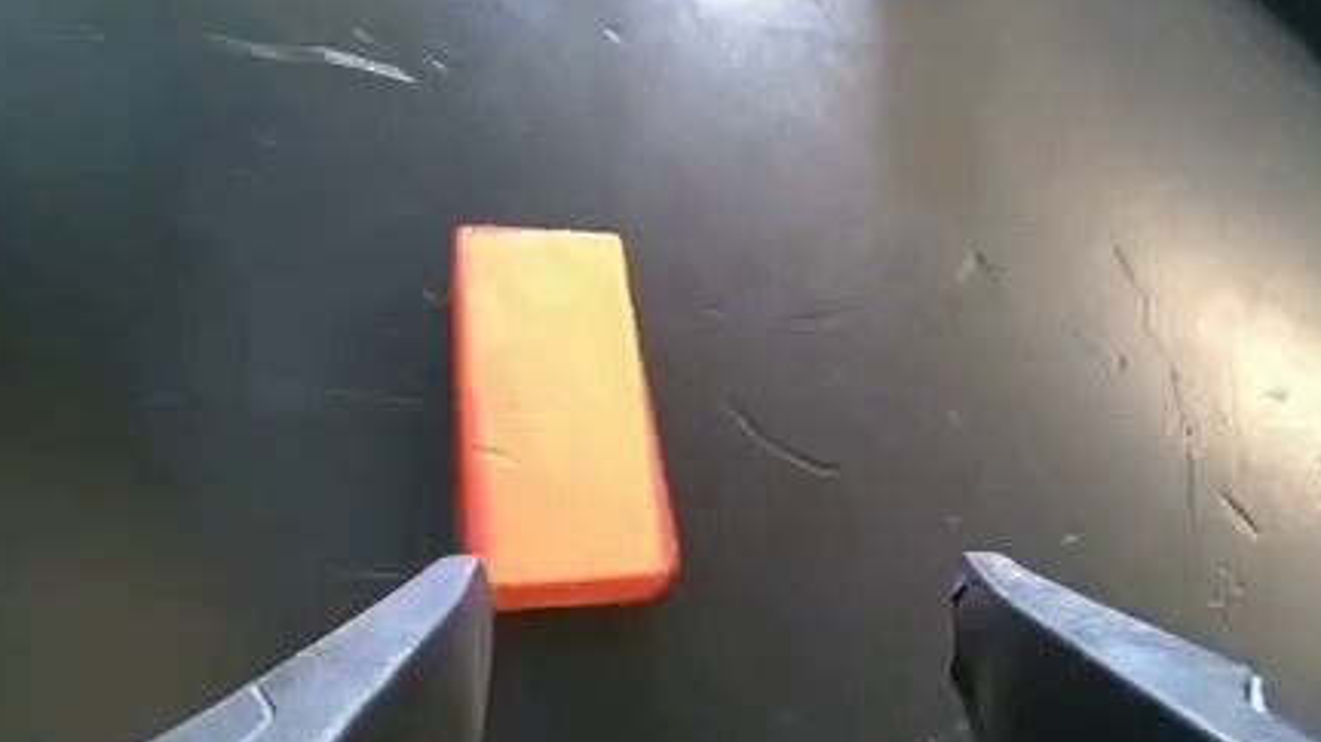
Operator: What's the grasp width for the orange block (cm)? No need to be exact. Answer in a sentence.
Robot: The true width of the orange block is 3 centimetres.
